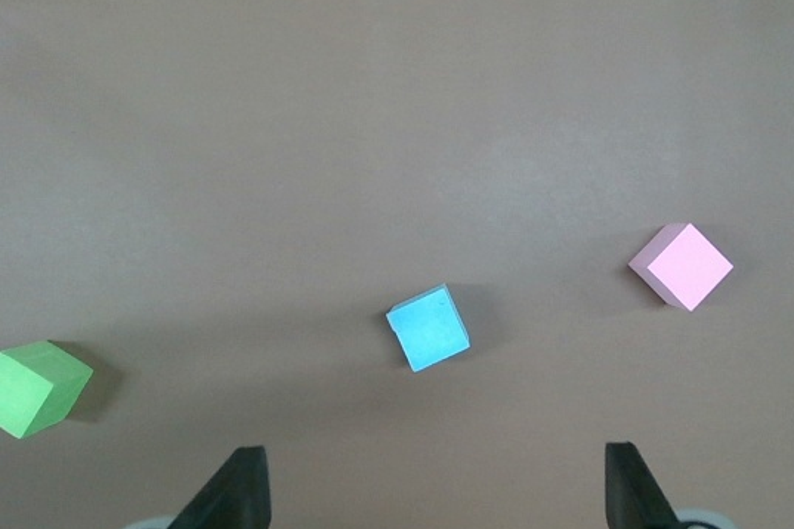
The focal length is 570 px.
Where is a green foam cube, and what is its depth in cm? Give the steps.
Location: (39, 389)
Edge pixels: (46, 342), (46, 427)
Size in the image = 427 - 342 = 85 px
Real size ~ 8.4 cm
Depth = focal length * real size / size in the image = 570 * 8.4 / 85 = 56.3 cm
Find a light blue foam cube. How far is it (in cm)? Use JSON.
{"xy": [429, 328], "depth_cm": 53.8}
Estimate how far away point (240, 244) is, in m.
0.592
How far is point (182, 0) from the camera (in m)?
0.588
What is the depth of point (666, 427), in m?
0.604
